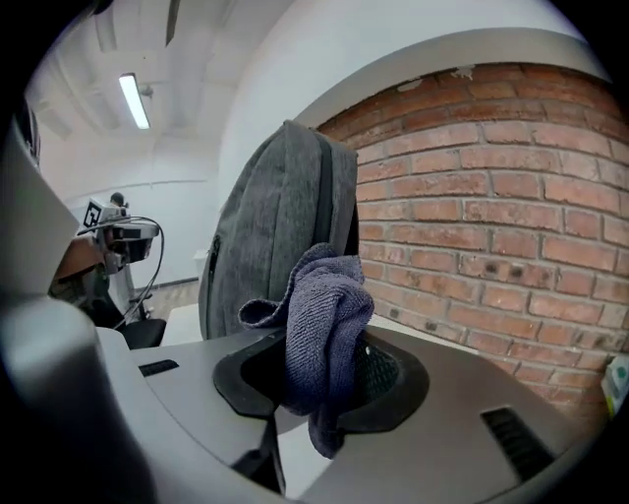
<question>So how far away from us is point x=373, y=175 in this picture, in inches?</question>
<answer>About 15.2 in.</answer>
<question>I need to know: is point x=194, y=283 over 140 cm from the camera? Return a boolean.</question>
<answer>True</answer>
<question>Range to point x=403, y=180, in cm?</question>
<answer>Its depth is about 32.8 cm.</answer>
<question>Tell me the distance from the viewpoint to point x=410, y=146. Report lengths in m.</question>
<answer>The camera is 0.291 m from point x=410, y=146.</answer>
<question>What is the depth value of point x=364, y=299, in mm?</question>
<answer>Around 84 mm.</answer>
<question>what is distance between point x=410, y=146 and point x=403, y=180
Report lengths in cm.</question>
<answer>approx 9.2 cm</answer>
